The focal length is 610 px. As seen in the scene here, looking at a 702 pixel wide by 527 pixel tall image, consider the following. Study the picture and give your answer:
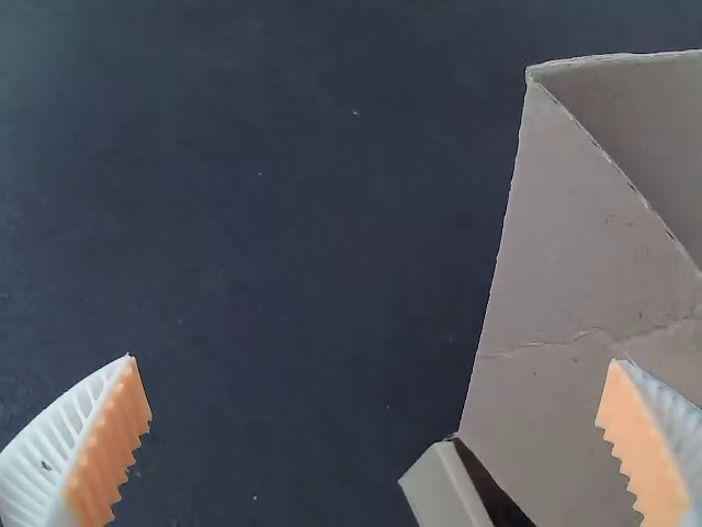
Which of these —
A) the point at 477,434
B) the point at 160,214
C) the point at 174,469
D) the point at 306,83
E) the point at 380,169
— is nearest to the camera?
the point at 477,434

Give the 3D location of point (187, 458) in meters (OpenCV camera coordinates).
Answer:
(-0.087, 0.084, 0.253)

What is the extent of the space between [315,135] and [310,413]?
169 millimetres

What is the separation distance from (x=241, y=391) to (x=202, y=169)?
0.14 meters

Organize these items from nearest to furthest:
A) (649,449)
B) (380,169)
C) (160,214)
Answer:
(649,449)
(160,214)
(380,169)

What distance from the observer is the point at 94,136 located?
34.0cm

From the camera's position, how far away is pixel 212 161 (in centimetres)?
33.7

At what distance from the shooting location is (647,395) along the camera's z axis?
111mm

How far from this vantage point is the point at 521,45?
0.42 metres

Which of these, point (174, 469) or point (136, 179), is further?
point (136, 179)

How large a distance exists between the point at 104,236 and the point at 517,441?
243 mm

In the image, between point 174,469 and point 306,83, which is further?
point 306,83

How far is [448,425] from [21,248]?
256 mm

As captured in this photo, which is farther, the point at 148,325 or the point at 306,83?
the point at 306,83

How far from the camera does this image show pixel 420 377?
28.6 cm

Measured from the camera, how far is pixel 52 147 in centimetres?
33.3

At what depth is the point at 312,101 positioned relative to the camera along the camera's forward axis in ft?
1.21

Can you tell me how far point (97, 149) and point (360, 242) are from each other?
17.8cm

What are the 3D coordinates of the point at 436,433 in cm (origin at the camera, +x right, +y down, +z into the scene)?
(2.7, 7.3, 27.2)

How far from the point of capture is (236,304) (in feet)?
0.96

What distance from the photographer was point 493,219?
1.106 ft

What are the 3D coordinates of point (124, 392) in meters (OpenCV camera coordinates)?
(-0.054, 0.025, 0.118)

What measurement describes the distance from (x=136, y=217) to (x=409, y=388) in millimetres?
175
